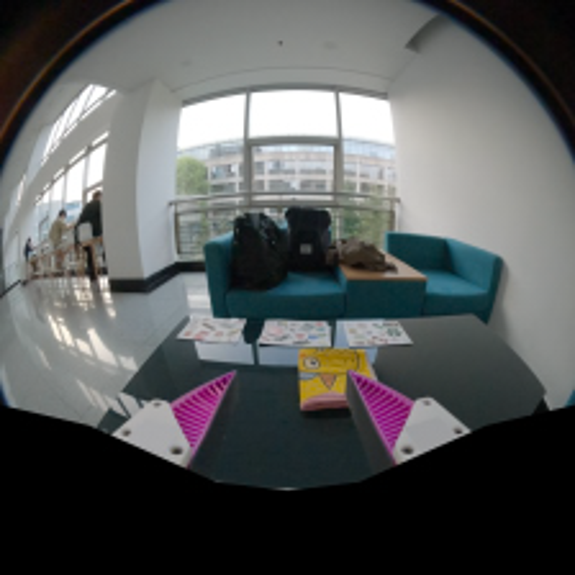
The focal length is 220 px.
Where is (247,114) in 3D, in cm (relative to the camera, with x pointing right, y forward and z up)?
(-54.2, 231.4, 232.6)

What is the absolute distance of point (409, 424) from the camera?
74mm

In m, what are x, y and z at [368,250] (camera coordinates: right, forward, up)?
(0.404, 1.071, 0.184)

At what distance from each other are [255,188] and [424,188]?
6.800 ft

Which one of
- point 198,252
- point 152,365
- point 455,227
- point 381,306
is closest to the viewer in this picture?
point 152,365

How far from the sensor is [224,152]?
258.4 cm

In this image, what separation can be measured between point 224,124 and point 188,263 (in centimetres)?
207.7

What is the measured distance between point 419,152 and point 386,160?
2.414 feet

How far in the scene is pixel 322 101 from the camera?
217.8 cm

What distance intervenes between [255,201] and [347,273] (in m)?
2.14

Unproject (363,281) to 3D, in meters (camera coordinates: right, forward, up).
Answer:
(0.346, 0.994, 0.027)

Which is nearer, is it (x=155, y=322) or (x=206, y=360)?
(x=206, y=360)

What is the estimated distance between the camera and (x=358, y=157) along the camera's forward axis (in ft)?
8.01

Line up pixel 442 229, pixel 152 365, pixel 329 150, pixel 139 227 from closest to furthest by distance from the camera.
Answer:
pixel 152 365
pixel 442 229
pixel 139 227
pixel 329 150

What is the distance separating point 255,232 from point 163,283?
2.24 meters

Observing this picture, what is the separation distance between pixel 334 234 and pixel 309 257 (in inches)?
63.56

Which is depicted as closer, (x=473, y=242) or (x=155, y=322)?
(x=473, y=242)

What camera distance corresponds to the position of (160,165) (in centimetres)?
227.0

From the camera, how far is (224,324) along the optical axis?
2.390 ft

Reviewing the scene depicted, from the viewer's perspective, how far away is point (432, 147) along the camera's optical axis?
1.46 metres

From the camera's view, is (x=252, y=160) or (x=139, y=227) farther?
(x=252, y=160)

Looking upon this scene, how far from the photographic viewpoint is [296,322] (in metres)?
0.73

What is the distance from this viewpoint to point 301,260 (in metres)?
1.39
